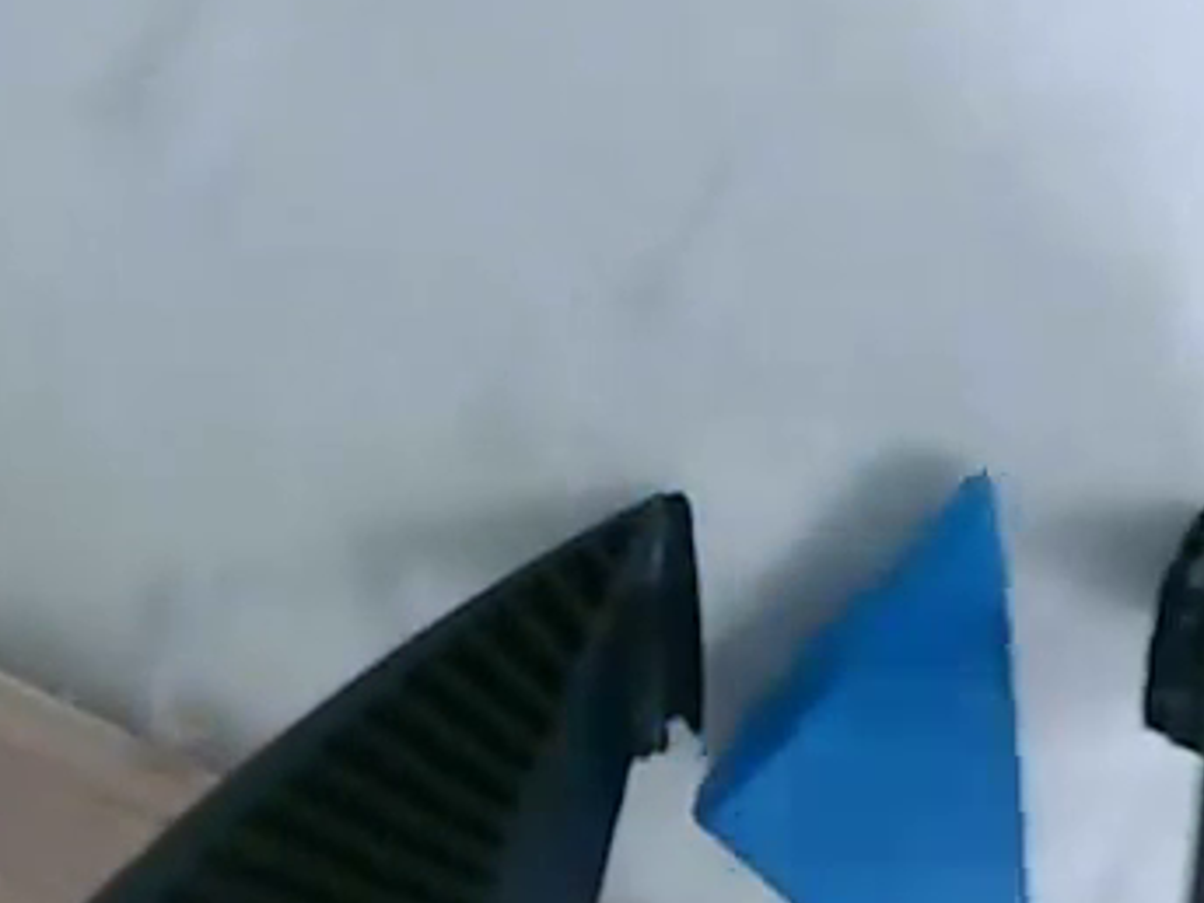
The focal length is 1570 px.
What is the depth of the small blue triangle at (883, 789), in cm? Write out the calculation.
Real span ≈ 2.4 cm
Edges: (697, 802), (1018, 781)
Apparent span = √((1018 − 697)² + (802 − 781)²) = 322 px
Depth = focal length × real span ÷ apparent span = 1570 × 2.4 ÷ 322 = 11.7 cm
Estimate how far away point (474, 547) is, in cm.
12.0
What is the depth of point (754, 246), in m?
0.12
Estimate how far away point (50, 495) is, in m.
0.12
